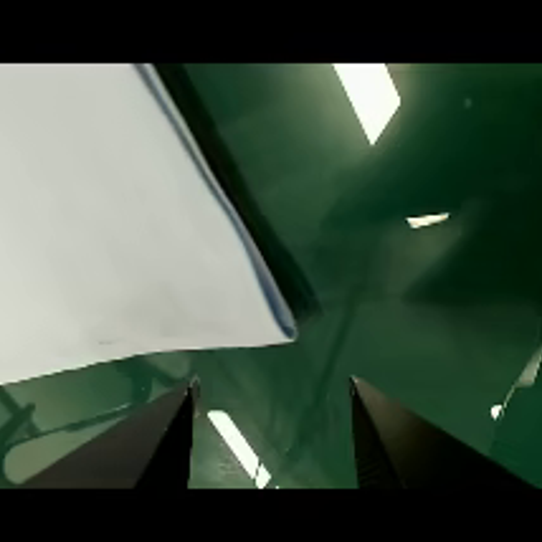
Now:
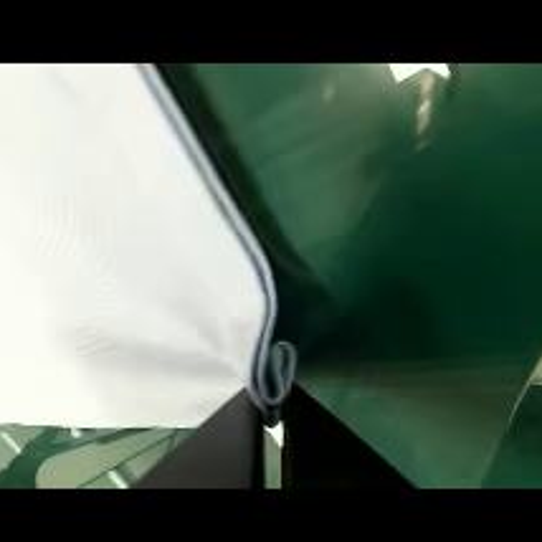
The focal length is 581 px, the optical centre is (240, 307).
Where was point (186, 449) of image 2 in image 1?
on the gripper
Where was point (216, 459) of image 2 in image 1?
on the gripper
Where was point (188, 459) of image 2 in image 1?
on the gripper
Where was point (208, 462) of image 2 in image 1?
on the gripper
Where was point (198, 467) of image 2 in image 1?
on the gripper
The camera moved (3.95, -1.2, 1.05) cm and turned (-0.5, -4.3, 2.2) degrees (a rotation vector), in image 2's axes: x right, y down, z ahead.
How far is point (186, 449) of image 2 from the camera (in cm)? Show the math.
In image 1: it moves with the camera, so can't triangulate
Depth by eye: about 11.9 cm
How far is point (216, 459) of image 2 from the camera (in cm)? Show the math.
In image 1: it moves with the camera, so can't triangulate
Depth by eye: about 11.5 cm
